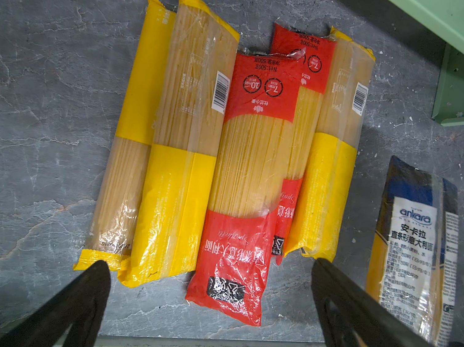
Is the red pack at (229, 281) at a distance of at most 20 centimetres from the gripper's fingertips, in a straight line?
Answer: yep
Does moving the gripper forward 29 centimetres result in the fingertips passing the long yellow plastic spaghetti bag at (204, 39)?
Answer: yep
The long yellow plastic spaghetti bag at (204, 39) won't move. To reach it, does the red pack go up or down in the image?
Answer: up
